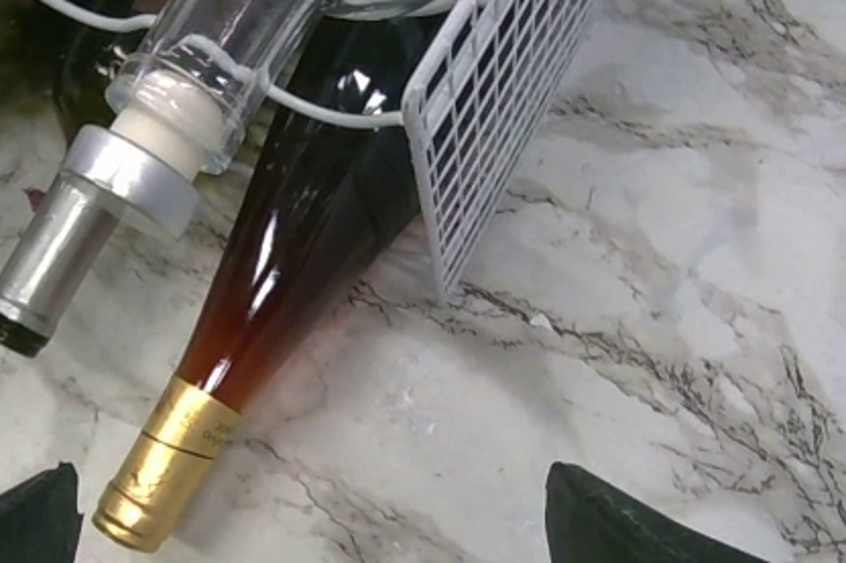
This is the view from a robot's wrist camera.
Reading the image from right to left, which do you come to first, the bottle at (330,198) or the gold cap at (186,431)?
The bottle.
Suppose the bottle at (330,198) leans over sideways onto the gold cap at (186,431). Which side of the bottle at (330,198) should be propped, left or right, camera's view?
Left.
